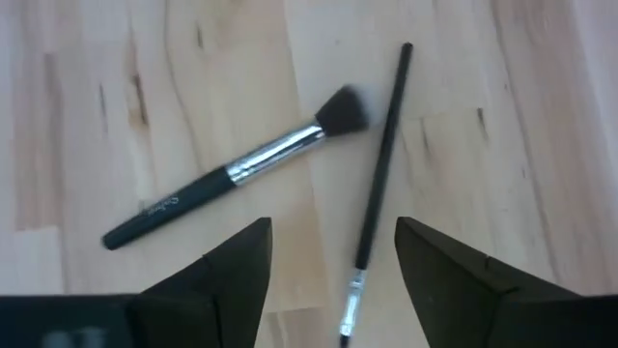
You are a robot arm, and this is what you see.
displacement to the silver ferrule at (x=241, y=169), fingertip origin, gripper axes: 4.2 centimetres to the left; 1.0 centimetres up; 3.9 centimetres forward
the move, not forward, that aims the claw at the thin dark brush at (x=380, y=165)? 2.1 centimetres to the right; 1.2 centimetres up
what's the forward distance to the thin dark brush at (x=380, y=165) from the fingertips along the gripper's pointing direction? Roughly 3.7 centimetres
